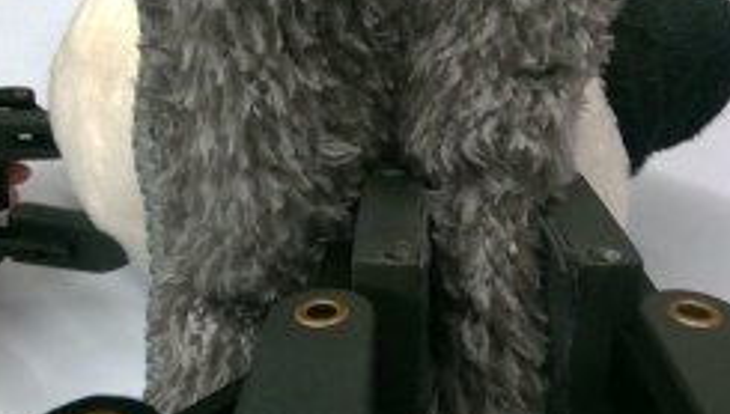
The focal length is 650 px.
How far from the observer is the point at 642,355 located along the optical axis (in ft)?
0.215

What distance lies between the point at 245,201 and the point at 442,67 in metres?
0.033

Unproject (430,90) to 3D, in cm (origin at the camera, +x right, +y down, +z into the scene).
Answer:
(0.9, -1.6, 9.0)

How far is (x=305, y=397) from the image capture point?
60mm

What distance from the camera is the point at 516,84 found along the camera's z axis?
0.280 ft

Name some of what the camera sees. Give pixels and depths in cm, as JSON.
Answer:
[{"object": "grey fuzzy cloth", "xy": [382, 40], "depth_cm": 9.3}]

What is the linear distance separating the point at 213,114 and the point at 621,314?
0.195 ft

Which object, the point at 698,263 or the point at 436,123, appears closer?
the point at 436,123

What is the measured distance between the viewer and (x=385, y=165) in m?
0.097

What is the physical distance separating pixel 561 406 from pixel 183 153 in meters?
0.062

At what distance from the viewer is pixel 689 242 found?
0.731ft

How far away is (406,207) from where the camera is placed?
3.41 inches

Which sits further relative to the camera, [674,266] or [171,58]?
[674,266]

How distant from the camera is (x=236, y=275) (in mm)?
96

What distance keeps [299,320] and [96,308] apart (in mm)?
254

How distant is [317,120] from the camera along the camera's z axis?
0.092 meters

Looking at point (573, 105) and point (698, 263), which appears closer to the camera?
point (573, 105)

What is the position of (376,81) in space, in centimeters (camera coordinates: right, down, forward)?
(0.2, -1.8, 9.4)
